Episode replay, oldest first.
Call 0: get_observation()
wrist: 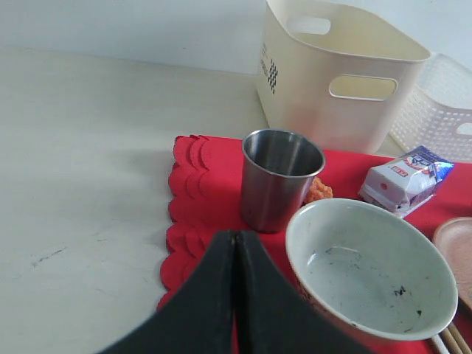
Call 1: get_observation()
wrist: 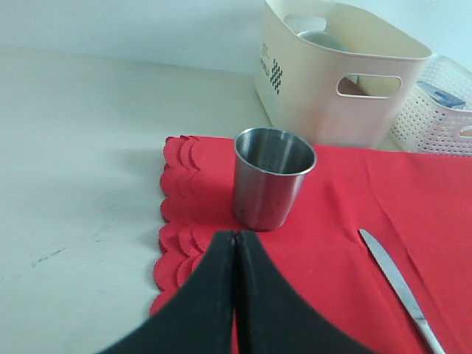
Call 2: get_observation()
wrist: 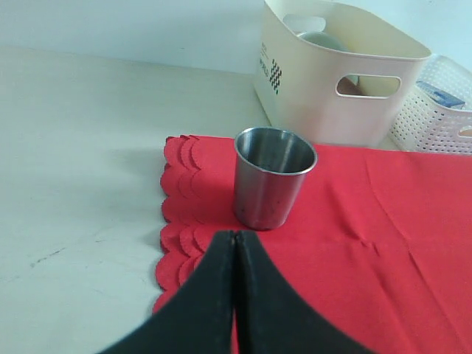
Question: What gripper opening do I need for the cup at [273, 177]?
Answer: 6cm

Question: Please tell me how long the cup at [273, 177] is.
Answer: 10cm

